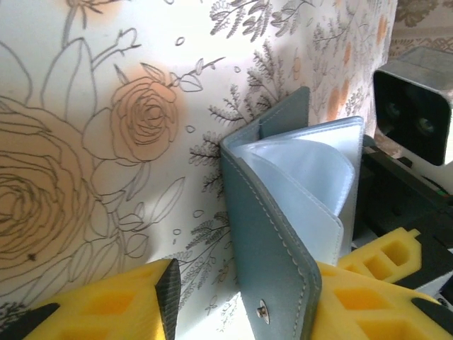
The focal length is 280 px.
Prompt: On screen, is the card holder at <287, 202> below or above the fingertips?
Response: Above.

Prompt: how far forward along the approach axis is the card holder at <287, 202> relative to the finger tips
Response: 35 mm.

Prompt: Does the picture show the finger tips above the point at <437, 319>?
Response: Yes.

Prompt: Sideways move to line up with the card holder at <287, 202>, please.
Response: Right 24 mm.

